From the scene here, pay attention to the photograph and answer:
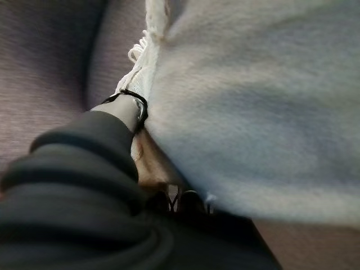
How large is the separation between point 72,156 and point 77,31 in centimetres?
69.0

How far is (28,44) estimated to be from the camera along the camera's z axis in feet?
1.792

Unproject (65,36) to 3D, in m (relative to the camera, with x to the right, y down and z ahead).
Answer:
(-0.329, -0.279, 0.591)

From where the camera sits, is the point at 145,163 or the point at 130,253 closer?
the point at 130,253

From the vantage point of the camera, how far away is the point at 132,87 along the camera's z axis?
3.93 inches

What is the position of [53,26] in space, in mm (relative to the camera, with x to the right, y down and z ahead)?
(-354, -301, 567)

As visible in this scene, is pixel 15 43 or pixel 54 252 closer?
pixel 54 252

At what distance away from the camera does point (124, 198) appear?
0.053m

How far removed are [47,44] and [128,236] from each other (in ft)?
2.280

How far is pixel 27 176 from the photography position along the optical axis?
43 millimetres

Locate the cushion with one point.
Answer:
(253,101)

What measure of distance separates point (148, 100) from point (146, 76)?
0.014 metres

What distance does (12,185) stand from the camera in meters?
0.043

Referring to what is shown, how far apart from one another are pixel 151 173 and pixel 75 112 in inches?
17.08

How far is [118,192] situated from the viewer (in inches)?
2.03

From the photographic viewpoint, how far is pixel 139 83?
10.1cm

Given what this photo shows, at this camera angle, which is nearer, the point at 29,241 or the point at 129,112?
the point at 29,241

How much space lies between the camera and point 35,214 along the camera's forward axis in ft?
0.125
